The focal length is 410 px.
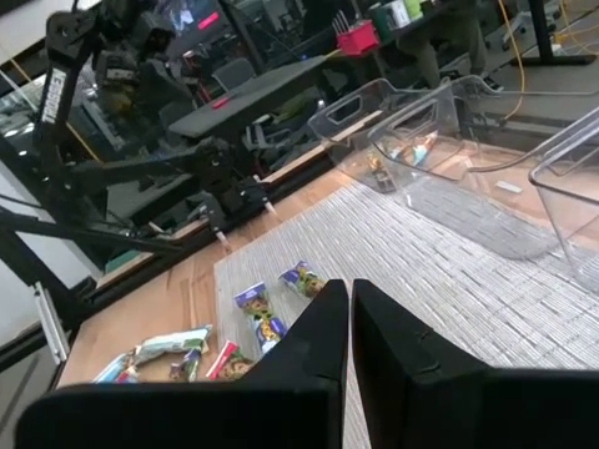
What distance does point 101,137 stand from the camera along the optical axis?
11.096ft

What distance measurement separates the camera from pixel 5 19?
2789 millimetres

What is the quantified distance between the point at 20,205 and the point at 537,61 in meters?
3.488

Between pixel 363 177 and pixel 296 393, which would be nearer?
pixel 296 393

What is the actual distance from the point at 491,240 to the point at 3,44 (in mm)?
3561

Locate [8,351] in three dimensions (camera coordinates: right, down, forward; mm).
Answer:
(-555, 241, 772)

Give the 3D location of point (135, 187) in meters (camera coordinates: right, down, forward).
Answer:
(-0.520, -0.117, 1.287)

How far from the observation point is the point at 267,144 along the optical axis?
3280 millimetres

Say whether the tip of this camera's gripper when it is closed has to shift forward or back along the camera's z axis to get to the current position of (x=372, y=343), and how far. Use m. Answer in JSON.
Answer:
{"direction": "back", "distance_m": 0.033}

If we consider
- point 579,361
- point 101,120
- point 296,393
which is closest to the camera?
point 296,393

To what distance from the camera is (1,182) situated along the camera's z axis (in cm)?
319.2

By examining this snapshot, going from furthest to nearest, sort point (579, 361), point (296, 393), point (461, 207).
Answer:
1. point (461, 207)
2. point (579, 361)
3. point (296, 393)

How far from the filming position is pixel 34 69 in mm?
2919

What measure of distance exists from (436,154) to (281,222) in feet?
0.920

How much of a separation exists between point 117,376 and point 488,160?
57.0 centimetres

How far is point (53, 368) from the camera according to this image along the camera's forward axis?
66.4 centimetres

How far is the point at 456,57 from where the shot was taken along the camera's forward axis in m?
3.395

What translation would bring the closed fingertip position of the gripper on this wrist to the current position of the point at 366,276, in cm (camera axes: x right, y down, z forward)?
(6.4, 4.1, 35.6)

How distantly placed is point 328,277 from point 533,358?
0.252m

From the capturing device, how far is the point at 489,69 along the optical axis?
3.265 metres

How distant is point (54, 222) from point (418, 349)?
2.606 feet

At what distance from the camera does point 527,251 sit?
1.225 ft

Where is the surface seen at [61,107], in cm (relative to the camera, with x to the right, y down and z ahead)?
(-39.5, -19.4, 67.3)

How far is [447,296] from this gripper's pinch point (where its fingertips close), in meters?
0.304

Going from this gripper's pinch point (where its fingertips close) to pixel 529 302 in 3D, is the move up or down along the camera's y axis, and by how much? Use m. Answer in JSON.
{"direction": "down", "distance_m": 0.046}

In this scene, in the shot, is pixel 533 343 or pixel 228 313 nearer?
pixel 533 343
